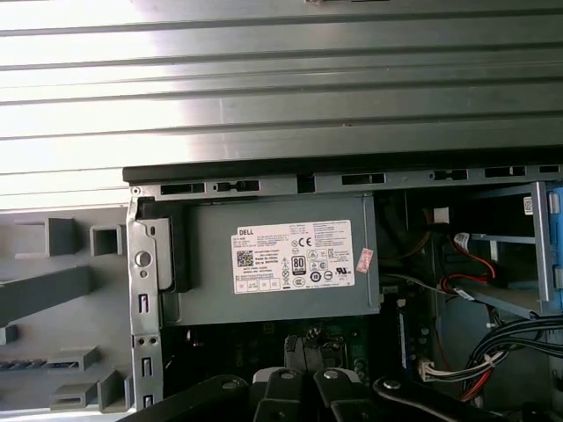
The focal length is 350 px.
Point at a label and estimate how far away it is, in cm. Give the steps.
Position in the image: (300, 255)
Opposite edges: (233, 261), (352, 252)
Apparent size = sqrt((352 - 233)**2 + (261 - 252)**2) = 119 px
Actual size ~ 7.7 cm
Depth = focal length * actual size / apparent size = 350 * 7.7 / 119 = 22.6 cm
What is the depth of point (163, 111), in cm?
38.3
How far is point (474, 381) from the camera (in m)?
0.317
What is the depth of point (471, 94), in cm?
39.0
